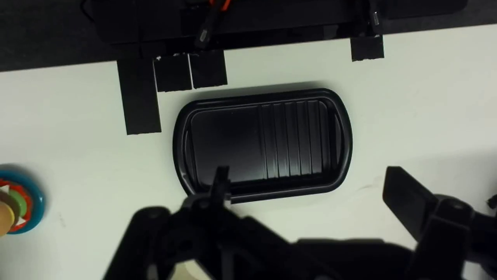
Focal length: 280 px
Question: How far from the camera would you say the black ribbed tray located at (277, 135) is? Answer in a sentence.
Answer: The black ribbed tray located at (277, 135) sits 435 mm from the camera.

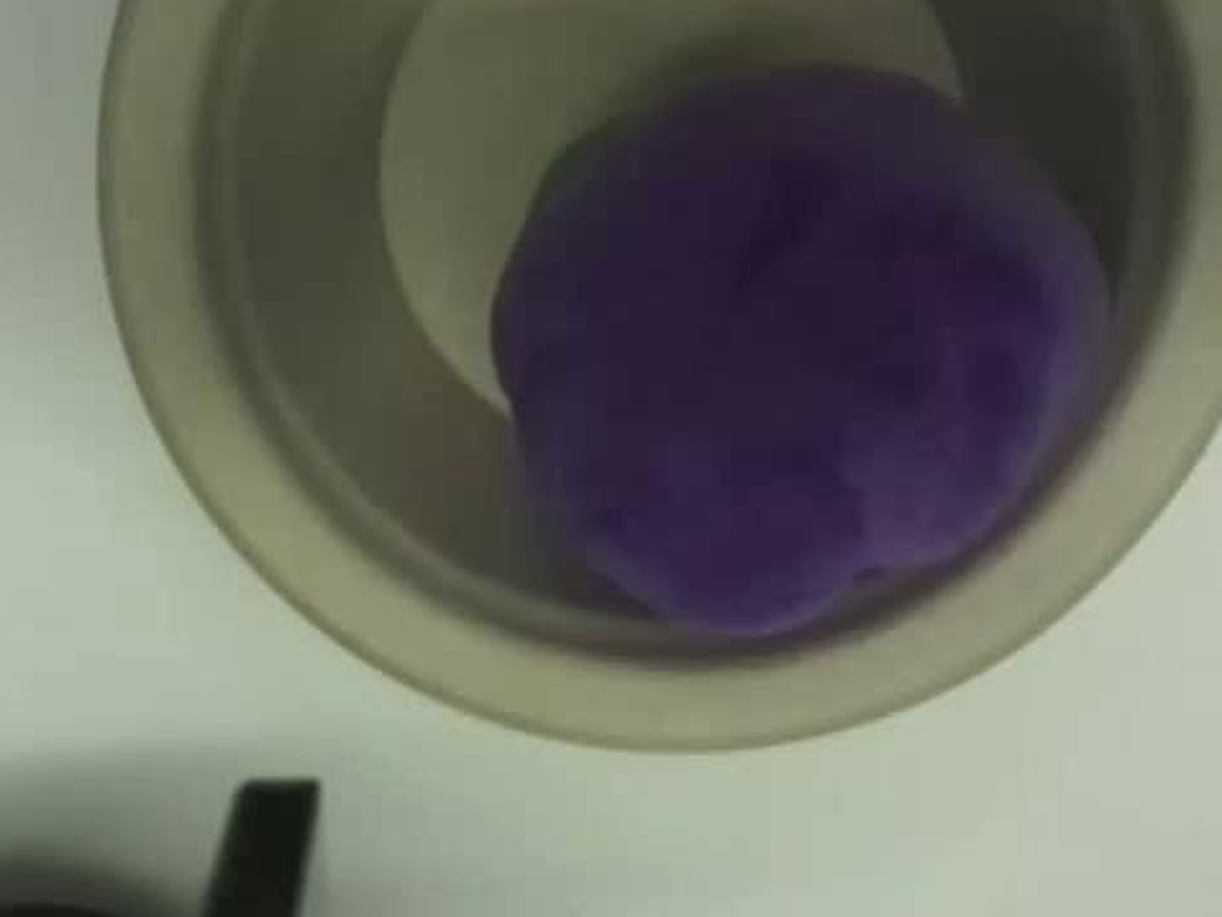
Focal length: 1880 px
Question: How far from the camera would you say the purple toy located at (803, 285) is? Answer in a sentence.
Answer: The purple toy located at (803, 285) sits 204 mm from the camera.

